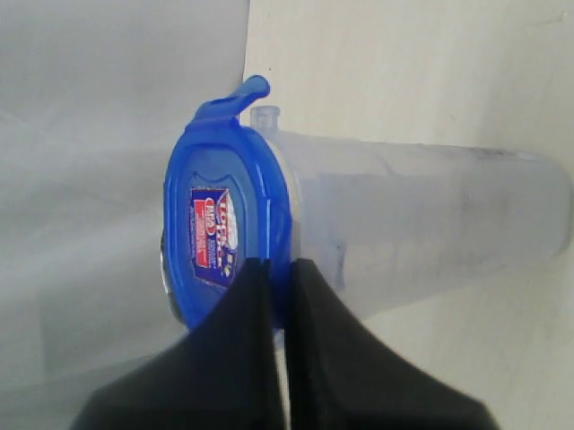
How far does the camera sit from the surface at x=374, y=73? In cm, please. It's about 32.7 centimeters away.
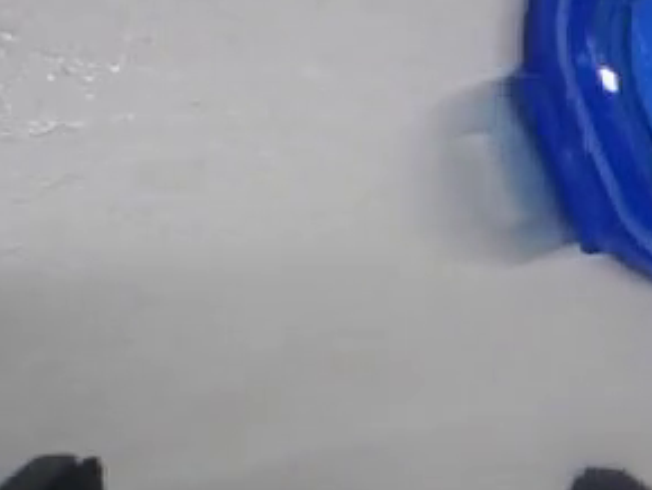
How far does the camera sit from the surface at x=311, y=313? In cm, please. It's about 18.1 centimeters away.
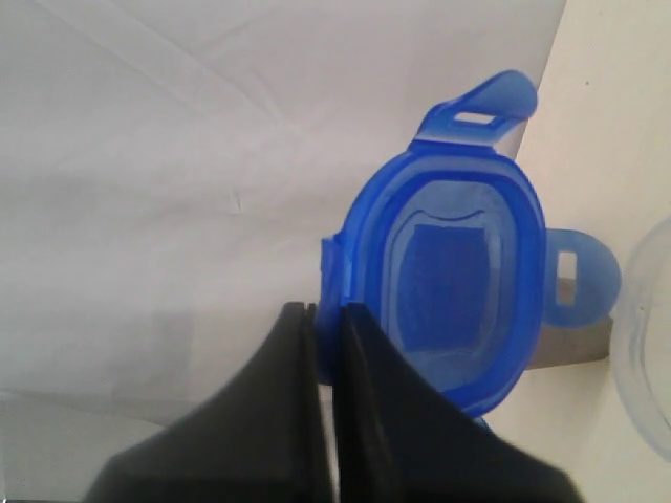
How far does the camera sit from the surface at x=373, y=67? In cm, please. It's about 43.8 centimeters away.
